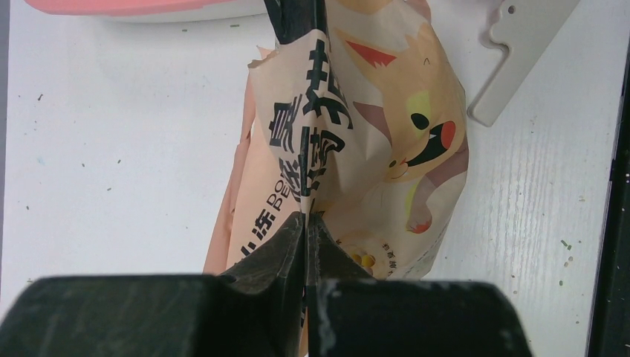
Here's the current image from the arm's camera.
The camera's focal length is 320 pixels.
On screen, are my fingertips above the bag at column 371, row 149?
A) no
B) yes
A)
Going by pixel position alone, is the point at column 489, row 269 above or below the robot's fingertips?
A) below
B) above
A)
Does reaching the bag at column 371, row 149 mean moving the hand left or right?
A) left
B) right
B)
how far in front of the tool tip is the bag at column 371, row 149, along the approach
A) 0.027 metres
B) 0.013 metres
A)
